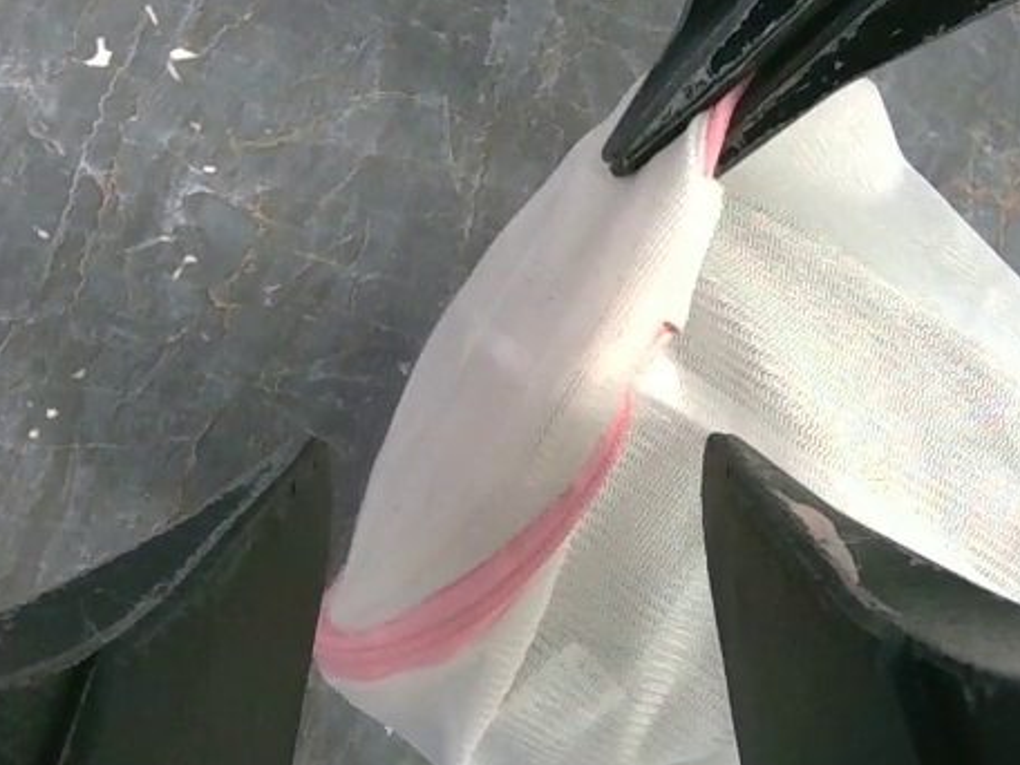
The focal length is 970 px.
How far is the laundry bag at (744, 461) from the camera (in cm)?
19.7
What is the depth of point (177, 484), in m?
0.281
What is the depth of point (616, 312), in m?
0.155
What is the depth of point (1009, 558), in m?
0.186
